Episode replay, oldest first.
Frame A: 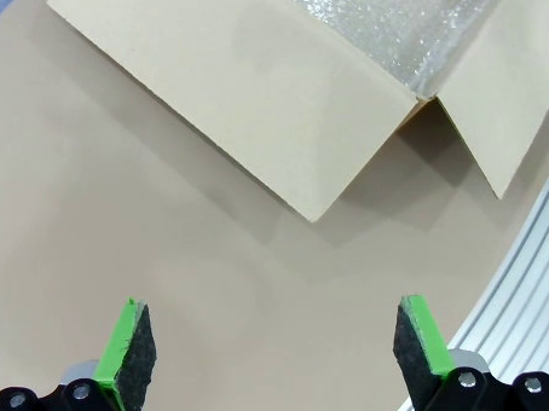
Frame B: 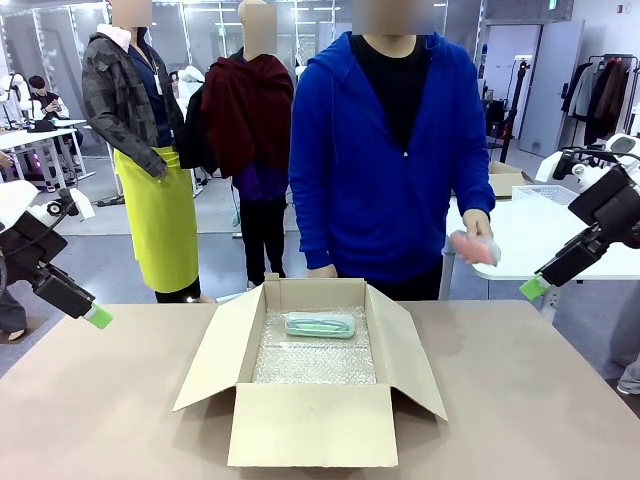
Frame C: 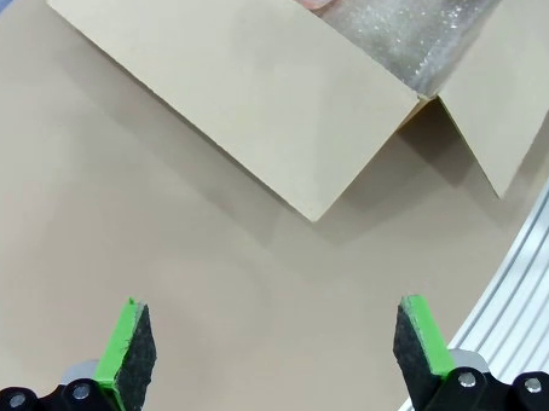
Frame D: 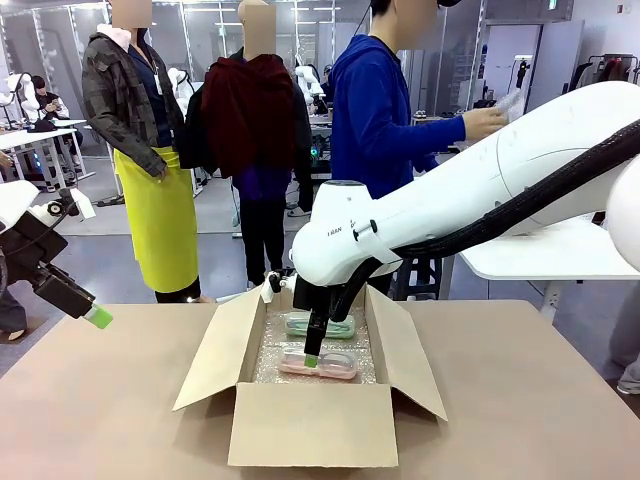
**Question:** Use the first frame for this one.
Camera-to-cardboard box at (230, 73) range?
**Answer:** About 33.8 cm.

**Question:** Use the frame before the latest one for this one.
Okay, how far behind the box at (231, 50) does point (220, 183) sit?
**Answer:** About 5.9 cm.

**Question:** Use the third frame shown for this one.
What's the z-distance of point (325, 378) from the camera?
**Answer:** About 37.4 cm.

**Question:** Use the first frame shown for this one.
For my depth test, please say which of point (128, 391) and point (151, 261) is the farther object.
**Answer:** Point (151, 261).

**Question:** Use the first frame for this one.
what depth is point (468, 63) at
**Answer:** About 31.5 cm.

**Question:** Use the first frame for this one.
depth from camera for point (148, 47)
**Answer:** About 34.8 cm.

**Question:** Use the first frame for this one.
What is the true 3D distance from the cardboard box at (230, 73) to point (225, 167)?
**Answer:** About 9.2 cm.

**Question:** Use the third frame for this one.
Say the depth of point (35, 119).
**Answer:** About 38.4 cm.

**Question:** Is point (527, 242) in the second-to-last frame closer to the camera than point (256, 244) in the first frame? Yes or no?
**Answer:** No.

